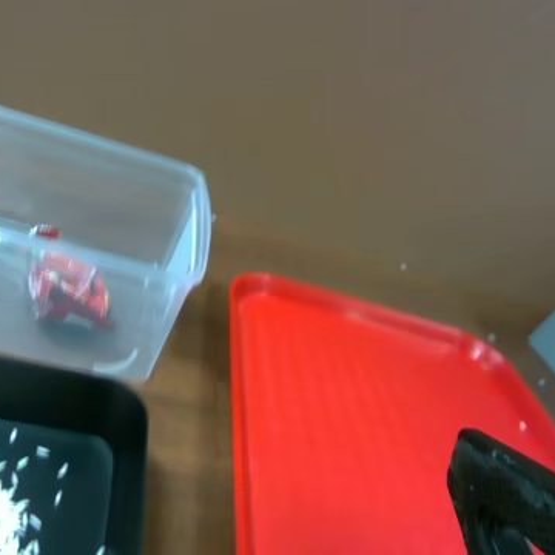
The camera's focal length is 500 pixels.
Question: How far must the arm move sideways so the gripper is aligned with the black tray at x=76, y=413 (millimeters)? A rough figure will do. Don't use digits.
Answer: Seventy-six millimetres left.

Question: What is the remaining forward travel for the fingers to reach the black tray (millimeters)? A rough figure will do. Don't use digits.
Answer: One hundred forty-eight millimetres.

